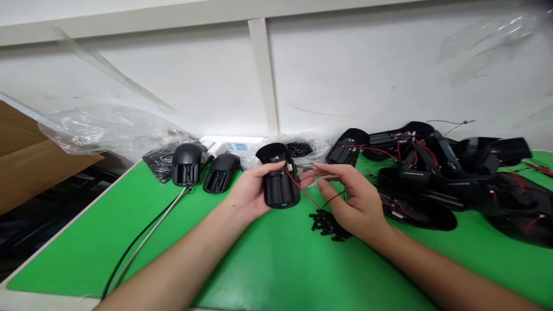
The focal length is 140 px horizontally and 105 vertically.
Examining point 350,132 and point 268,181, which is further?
point 350,132

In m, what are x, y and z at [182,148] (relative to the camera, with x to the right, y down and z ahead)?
(-0.223, -0.022, 0.313)

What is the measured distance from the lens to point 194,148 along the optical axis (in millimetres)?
316

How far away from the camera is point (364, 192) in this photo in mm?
170

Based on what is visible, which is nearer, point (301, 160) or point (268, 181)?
point (268, 181)

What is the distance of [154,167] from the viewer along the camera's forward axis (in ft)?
1.093

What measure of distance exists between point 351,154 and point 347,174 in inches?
6.36

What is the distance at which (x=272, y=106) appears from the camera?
0.297m

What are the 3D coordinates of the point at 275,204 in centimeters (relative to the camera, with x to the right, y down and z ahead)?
(-0.5, 9.5, 19.8)

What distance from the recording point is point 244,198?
19.5 cm

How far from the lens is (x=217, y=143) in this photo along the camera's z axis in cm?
37.7

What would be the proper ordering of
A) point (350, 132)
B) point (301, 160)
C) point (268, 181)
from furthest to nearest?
point (350, 132) > point (301, 160) > point (268, 181)

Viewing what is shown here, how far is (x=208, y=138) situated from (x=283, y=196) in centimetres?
31.9

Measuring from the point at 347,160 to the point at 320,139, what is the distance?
0.089 m

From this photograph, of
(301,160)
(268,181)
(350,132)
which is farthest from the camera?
(350,132)

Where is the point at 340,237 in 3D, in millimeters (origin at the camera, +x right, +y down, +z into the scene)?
(102, 184, 230)

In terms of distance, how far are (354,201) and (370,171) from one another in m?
0.186

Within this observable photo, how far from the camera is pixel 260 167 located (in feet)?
0.692

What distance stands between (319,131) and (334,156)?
0.392 feet

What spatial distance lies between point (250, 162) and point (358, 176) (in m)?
0.195

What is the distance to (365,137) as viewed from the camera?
0.329 metres

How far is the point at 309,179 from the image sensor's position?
0.223 meters
